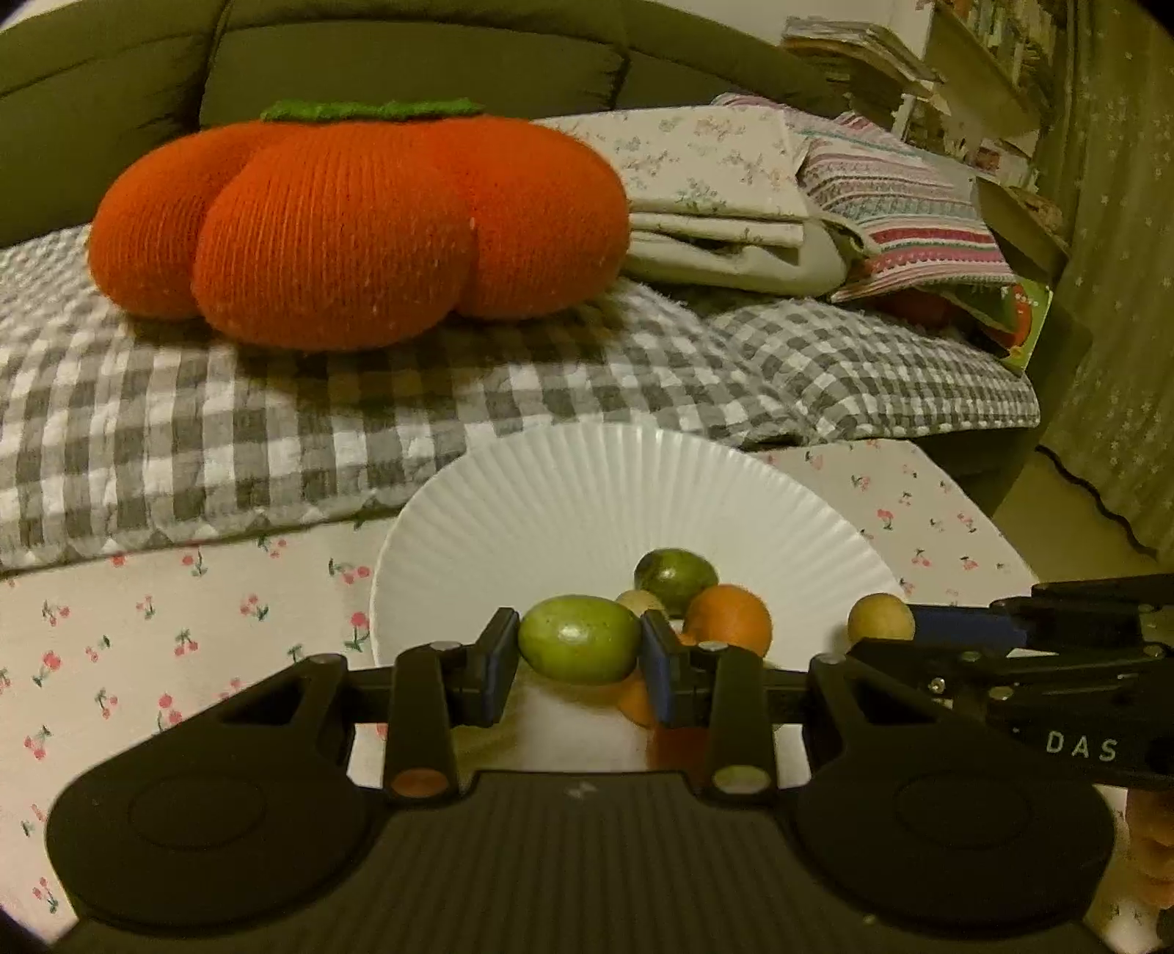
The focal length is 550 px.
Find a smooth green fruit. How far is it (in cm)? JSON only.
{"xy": [585, 641], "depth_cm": 14.5}
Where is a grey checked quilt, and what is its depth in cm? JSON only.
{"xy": [140, 435], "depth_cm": 18.5}
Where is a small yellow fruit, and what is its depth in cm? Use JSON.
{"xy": [878, 614], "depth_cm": 16.7}
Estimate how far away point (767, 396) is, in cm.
33.4
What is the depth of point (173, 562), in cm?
18.9
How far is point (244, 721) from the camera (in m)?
0.067
